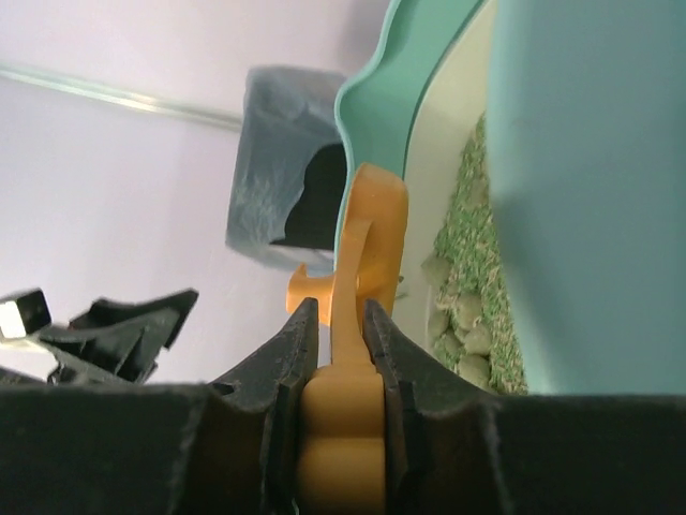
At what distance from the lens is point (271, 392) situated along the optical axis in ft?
0.234

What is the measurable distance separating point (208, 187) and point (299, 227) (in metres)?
0.552

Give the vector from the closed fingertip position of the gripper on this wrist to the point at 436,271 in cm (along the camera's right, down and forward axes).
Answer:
(9.4, -0.2, 28.0)

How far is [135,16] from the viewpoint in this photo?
0.710m

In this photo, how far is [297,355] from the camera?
0.092 metres

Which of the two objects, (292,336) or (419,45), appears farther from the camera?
(419,45)

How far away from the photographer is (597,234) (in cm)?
12.8

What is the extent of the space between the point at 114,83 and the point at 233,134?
0.891 feet

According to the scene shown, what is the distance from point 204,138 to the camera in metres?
1.001

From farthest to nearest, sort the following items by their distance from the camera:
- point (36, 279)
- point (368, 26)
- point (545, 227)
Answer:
point (36, 279) > point (368, 26) > point (545, 227)

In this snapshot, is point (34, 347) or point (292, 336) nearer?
point (292, 336)

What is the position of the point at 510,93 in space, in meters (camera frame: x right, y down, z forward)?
(0.057, -0.057, 0.146)

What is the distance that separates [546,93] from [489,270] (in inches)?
10.18

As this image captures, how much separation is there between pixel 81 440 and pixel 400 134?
0.443 metres

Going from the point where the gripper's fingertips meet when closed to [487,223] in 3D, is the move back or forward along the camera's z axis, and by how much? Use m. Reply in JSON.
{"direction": "forward", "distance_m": 0.249}

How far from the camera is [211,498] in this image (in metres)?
0.034

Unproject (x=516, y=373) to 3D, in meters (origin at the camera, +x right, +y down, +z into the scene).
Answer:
(0.132, 0.090, 0.323)

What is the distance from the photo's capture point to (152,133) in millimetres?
969

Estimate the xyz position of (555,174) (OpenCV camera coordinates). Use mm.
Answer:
(67, -27, 134)

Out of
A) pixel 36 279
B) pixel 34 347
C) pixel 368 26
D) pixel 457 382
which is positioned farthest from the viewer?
pixel 36 279

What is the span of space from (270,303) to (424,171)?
622 mm

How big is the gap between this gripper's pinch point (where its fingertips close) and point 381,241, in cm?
5.3

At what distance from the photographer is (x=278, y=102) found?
48.2 cm

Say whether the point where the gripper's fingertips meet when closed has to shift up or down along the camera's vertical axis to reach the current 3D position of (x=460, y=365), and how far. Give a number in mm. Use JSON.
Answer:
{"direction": "down", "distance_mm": 80}

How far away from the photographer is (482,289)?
1.242 ft

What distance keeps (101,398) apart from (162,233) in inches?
39.03

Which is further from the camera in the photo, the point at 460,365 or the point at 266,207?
the point at 266,207
